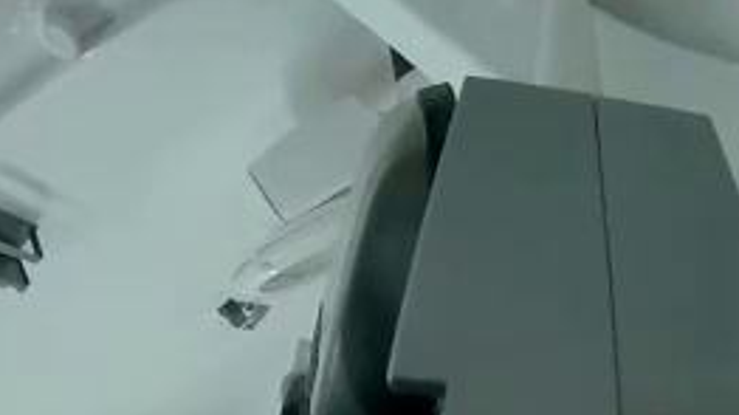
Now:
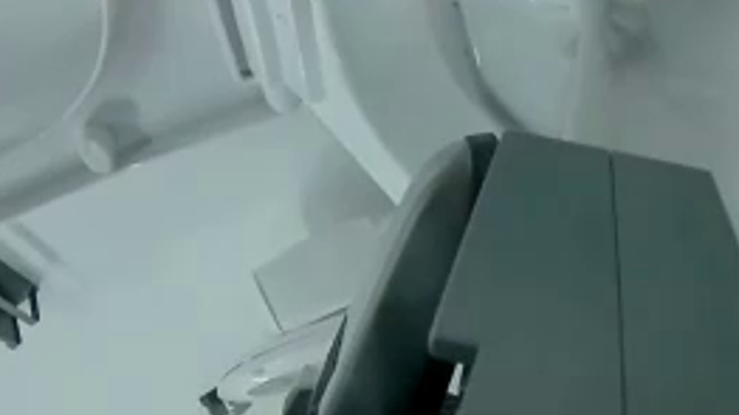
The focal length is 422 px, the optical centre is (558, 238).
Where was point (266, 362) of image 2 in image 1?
[273, 254]
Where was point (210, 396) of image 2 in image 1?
[227, 305]
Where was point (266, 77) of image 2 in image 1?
out of view
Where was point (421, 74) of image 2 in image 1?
out of view
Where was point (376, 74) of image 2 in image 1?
out of view
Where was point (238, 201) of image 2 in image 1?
[220, 98]
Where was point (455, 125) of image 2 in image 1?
out of view
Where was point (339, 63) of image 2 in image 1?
out of view
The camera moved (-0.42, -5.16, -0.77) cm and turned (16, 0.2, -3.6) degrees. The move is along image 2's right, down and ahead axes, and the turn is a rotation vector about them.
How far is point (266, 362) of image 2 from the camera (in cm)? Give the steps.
Same point in image 1: (273, 254)
Lens distortion: too large to triangulate
Depth ≈ 84.4 cm
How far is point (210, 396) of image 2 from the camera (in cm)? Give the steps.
Same point in image 1: (227, 305)
Lens distortion: too large to triangulate
Depth ≈ 140.7 cm
